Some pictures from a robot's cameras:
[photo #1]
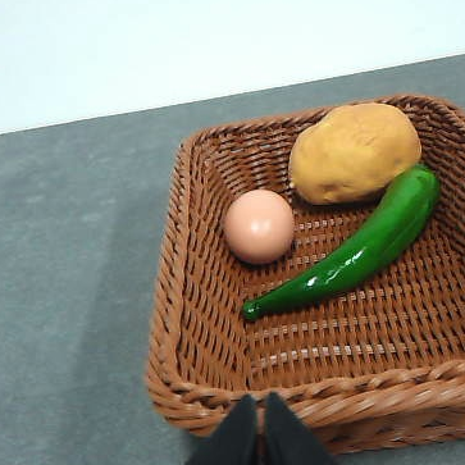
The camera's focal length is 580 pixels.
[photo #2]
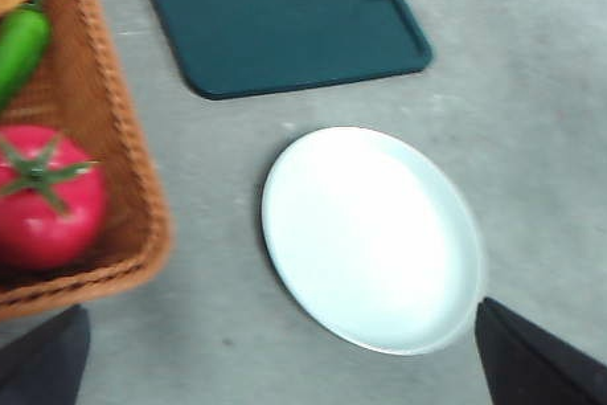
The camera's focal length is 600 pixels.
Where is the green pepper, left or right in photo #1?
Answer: right
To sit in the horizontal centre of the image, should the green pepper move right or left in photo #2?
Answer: right
